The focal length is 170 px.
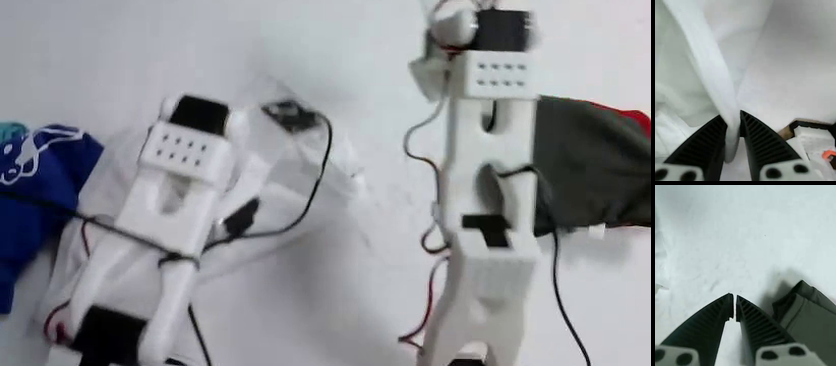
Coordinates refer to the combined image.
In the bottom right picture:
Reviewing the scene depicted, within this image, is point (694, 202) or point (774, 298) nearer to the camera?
point (694, 202)

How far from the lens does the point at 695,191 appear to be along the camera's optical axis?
0.23 m

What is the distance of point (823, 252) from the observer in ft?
0.88

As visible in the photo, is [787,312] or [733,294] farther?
[733,294]

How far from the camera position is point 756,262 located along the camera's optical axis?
0.25 m

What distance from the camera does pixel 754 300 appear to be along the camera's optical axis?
25.3cm

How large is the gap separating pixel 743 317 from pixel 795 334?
13.8 cm

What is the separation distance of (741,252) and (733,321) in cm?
10.1

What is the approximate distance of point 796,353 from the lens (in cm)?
7.6

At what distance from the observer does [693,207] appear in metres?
0.23

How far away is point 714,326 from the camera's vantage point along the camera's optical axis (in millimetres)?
96

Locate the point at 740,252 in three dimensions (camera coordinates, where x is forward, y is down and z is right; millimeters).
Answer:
(243, -33, -8)

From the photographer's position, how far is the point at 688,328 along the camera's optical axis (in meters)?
0.09

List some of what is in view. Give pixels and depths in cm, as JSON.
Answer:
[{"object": "dark shirt", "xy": [814, 317], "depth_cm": 22.0}]

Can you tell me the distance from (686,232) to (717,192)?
2.66 inches

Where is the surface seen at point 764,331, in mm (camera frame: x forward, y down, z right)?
(94, 31, 11)
